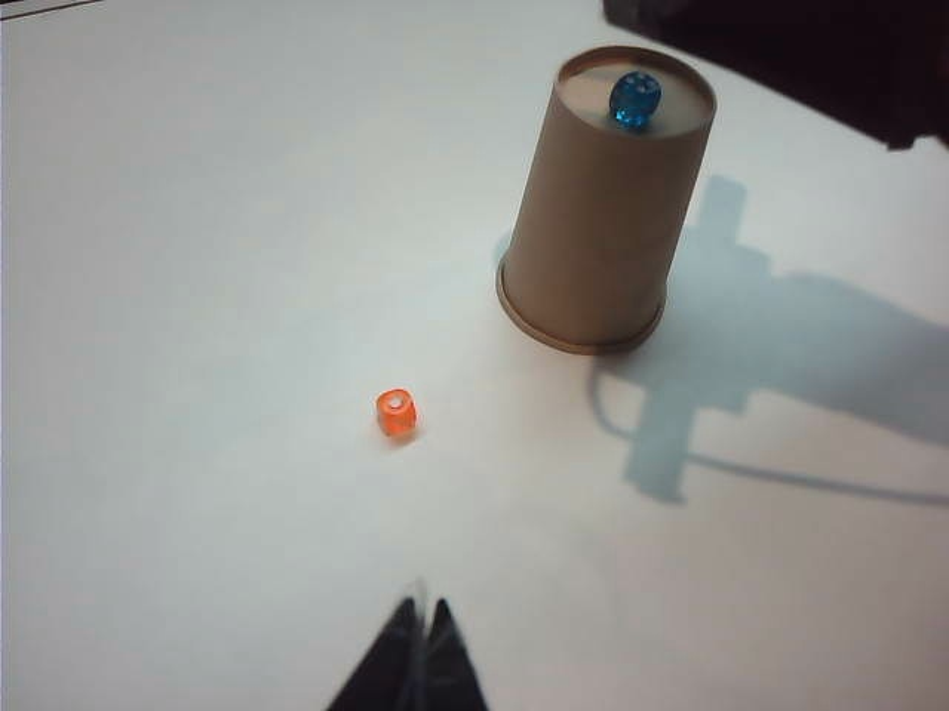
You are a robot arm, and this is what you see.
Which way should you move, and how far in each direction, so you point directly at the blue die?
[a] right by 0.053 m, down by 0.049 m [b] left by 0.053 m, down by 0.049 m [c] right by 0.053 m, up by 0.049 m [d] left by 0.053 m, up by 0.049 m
c
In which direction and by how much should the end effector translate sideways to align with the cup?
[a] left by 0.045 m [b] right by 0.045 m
b
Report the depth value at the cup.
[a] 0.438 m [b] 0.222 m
b
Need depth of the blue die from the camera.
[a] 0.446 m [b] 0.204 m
b
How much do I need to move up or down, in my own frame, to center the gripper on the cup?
Up by 0.015 m.
